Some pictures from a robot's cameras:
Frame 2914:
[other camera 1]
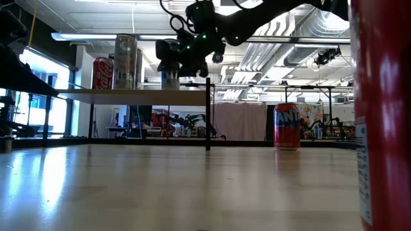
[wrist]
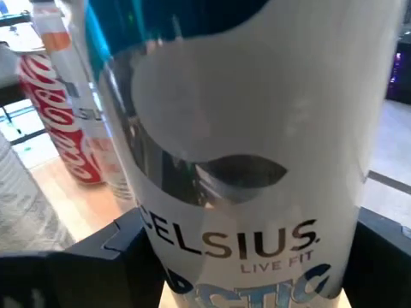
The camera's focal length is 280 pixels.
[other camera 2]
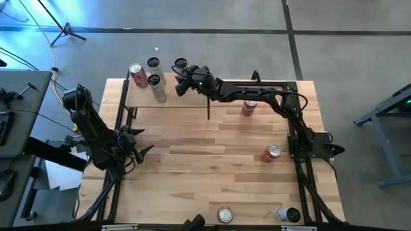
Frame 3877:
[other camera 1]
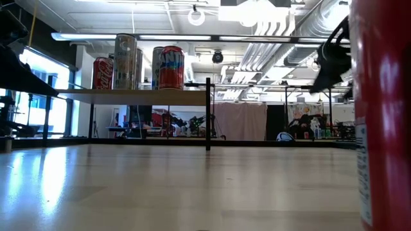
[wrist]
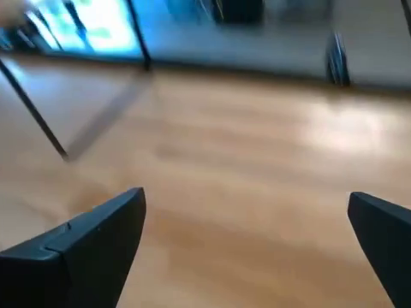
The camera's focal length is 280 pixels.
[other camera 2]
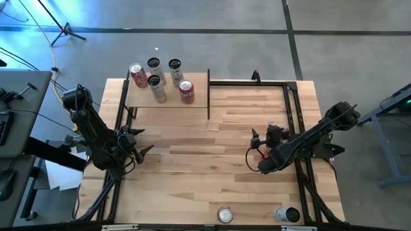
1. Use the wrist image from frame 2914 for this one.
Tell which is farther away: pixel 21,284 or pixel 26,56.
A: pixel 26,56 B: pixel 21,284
A
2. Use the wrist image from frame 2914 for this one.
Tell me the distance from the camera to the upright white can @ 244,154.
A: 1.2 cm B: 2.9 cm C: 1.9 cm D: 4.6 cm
D
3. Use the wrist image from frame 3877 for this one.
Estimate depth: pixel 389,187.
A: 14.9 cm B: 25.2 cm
B
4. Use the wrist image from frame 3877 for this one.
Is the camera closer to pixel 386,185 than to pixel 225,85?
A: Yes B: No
A
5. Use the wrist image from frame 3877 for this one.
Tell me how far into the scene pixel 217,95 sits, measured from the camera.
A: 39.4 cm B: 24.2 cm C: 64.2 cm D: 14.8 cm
A
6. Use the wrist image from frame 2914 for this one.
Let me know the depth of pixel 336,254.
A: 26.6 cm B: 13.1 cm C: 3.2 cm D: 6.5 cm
D
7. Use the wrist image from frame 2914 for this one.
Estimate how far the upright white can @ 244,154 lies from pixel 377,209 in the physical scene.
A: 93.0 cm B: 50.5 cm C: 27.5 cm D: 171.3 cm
D
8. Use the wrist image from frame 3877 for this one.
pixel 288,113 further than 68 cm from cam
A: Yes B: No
B
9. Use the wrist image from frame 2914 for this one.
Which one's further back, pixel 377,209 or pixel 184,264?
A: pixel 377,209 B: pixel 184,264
A
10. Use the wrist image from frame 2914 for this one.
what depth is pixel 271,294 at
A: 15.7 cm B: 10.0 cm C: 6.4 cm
C
